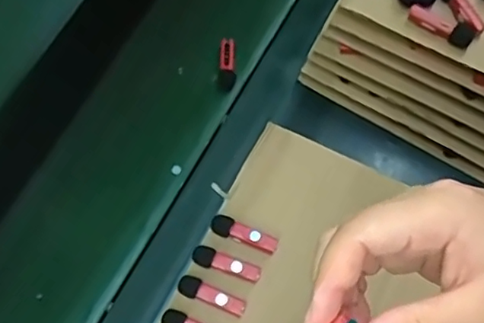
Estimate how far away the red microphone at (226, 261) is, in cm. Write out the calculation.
Edge pixels: (192, 253), (260, 275)
Real span across the view ≈ 6.7 cm
Span in pixels = √((260 - 192)² + (275 - 253)²) = 71 px
Focal length ≈ 600 px
Distance from the camera = focal length × real span / span in pixels = 600 × 6.7 / 71 = 56.6 cm
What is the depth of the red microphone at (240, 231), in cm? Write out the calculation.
Edge pixels: (211, 221), (277, 245)
Real span across the view ≈ 6.7 cm
Span in pixels = √((277 - 211)² + (245 - 221)²) = 70 px
Distance from the camera = focal length × real span / span in pixels = 600 × 6.7 / 70 = 57.4 cm
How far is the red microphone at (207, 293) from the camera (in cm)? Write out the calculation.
Edge pixels: (179, 282), (245, 308)
Real span across the view ≈ 6.5 cm
Span in pixels = √((245 - 179)² + (308 - 282)²) = 71 px
Distance from the camera = focal length × real span / span in pixels = 600 × 6.5 / 71 = 54.9 cm
